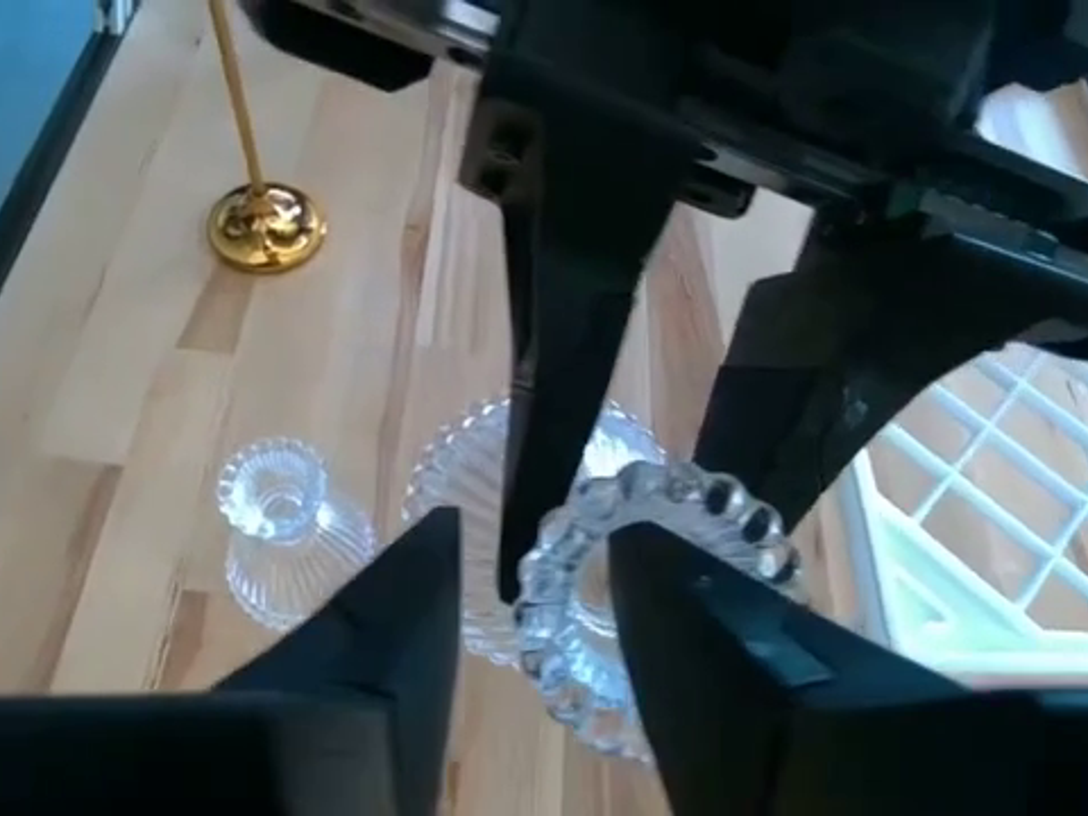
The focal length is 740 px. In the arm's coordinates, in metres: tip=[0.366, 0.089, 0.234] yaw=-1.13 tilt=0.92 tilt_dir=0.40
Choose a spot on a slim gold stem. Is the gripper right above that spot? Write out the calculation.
Slim gold stem: at (230, 53)
Going straight down, the gripper lands at: (547, 541)
Error right in the image ~ -0.119 m
Error up in the image ~ 0.272 m
Image right, in the arm's axes = (cos(yaw), sin(yaw)) = (cos(-1.13), sin(-1.13)) = (0.427, -0.904)
Image up, in the arm's axes = (-sin(yaw), cos(yaw)) = (0.904, 0.427)
Move = error right * image right + error up * image up = -0.119 * (0.427, -0.904) + 0.272 * (0.904, 0.427) = (0.195, 0.224) m
New position = tip + move = (0.366, 0.089) + (0.195, 0.224) = (0.561, 0.313) m
Length of the move = sqrt(0.195**2 + 0.224**2) = 0.297 m
Lined up (within 0.02 m)? 0.297 >= 0.02, so no
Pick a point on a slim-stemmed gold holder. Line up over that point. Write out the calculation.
Slim-stemmed gold holder: at (266, 218)
Going straight down, the gripper lands at: (547, 541)
Error right in the image ~ -0.123 m
Error up in the image ~ 0.275 m
Image right, in the arm's axes = (cos(yaw), sin(yaw)) = (cos(-1.13), sin(-1.13)) = (0.427, -0.904)
Image up, in the arm's axes = (-sin(yaw), cos(yaw)) = (0.904, 0.427)
Move = error right * image right + error up * image up = -0.123 * (0.427, -0.904) + 0.275 * (0.904, 0.427) = (0.196, 0.229) m
New position = tip + move = (0.366, 0.089) + (0.196, 0.229) = (0.562, 0.318) m
Length of the move = sqrt(0.196**2 + 0.229**2) = 0.301 m
Lined up already (within 0.02 m)? 0.301 >= 0.02, so no
